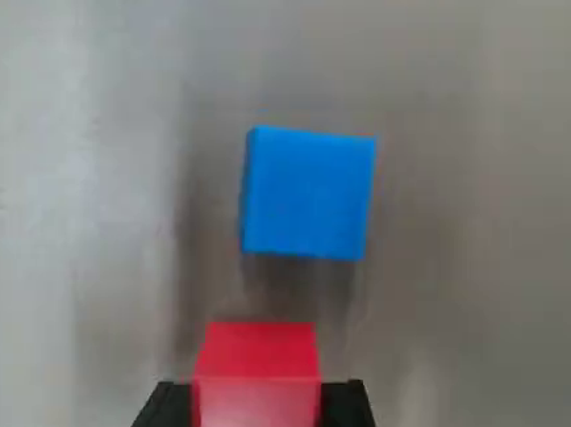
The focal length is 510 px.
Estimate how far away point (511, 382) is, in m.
0.200
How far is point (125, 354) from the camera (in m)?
0.175
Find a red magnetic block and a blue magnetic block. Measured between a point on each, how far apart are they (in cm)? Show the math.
Red magnetic block: pixel (255, 402), depth ≈ 12.7 cm
Blue magnetic block: pixel (307, 192), depth ≈ 14.0 cm
Offset across the image ≈ 5.6 cm
Depth offset = 14.0 − 12.7 = 1.3 cm
Distance = √(offset across the image² + depth offset²) = √(5.6² + 1.3²) = 5.7 cm
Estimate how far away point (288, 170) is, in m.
0.138
